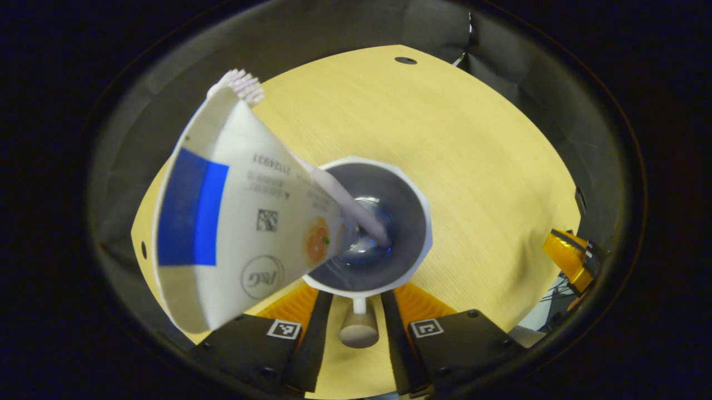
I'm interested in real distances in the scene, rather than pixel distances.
Judging from the image, how far is the spot at (380,126) from the spot at (314,81)? 16.2cm.
Judging from the image, how far is the spot at (463,293) from the spot at (351,136)? 25.6cm.
Judging from the image, how far is the spot at (457,248) from the spot at (420,124)? 17.7cm.
Quick one: depth of the spot at (351,136)? 19.9cm.
Camera-to-spot at (380,126) range? 19.9cm.
Give me the range from the camera to the spot at (457,248). 16.5cm.
